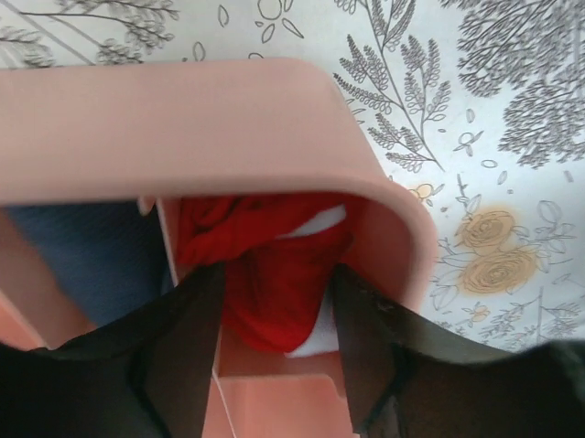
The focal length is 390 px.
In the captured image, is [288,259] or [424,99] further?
[424,99]

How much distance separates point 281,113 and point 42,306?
104 mm

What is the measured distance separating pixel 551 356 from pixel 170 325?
70 mm

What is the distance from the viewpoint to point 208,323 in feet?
0.39

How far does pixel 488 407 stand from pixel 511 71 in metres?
0.14

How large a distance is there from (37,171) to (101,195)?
0.01 metres

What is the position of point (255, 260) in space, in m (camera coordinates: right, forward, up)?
(-0.013, 0.134, -0.014)

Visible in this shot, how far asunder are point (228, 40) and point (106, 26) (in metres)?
0.04

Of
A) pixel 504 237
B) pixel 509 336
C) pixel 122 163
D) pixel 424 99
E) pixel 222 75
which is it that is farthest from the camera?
pixel 509 336

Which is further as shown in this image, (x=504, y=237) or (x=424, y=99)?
(x=504, y=237)

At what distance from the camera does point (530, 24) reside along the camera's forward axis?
0.457 feet

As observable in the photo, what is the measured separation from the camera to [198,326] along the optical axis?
0.342 ft

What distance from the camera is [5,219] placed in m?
0.11

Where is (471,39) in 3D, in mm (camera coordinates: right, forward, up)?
(63, 141, 64)

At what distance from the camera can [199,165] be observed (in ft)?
0.25

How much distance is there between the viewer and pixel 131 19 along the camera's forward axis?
12.9 cm

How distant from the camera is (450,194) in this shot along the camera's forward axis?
19.1 cm

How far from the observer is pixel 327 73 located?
0.14 meters

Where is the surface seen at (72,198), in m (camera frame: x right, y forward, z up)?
(-0.042, 0.074, 0.004)

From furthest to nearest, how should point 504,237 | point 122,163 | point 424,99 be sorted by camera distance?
point 504,237
point 424,99
point 122,163

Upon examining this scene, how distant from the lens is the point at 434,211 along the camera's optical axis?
0.648 feet

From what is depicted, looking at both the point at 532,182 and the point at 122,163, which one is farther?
the point at 532,182
